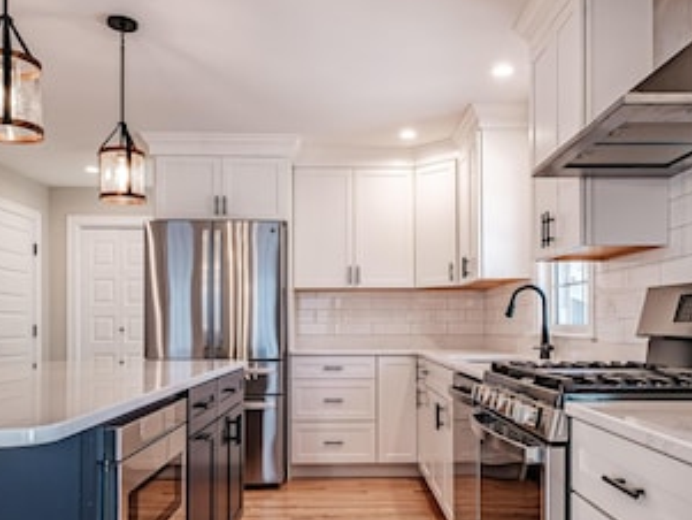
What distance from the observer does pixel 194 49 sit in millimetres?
3373

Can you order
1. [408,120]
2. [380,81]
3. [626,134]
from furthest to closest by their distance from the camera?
[408,120] > [380,81] > [626,134]

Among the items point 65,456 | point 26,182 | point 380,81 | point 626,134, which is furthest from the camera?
point 26,182

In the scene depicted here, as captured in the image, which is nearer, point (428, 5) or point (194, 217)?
point (428, 5)

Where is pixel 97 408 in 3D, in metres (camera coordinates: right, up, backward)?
(-0.52, -0.32, -1.46)

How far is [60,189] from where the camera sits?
6.80m

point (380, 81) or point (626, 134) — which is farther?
point (380, 81)

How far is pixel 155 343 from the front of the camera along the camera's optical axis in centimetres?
451

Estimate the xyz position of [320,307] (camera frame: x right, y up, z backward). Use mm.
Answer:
(-181, -370, -5252)

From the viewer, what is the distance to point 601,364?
7.29ft

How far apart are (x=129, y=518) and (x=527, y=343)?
9.41 ft

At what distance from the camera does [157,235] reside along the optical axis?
15.0 feet

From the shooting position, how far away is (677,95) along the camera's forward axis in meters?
1.56

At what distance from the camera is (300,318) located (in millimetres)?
5254

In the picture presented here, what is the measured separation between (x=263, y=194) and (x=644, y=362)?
3.07 m

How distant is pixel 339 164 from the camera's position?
16.6 ft

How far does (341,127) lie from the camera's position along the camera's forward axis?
4.61 m

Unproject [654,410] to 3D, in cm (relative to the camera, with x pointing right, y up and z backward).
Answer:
(61, -30, -131)

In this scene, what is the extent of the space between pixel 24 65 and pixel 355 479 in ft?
11.3

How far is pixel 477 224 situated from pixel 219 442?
214cm

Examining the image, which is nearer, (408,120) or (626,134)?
(626,134)

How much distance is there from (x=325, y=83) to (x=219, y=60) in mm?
583

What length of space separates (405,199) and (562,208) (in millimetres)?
2398
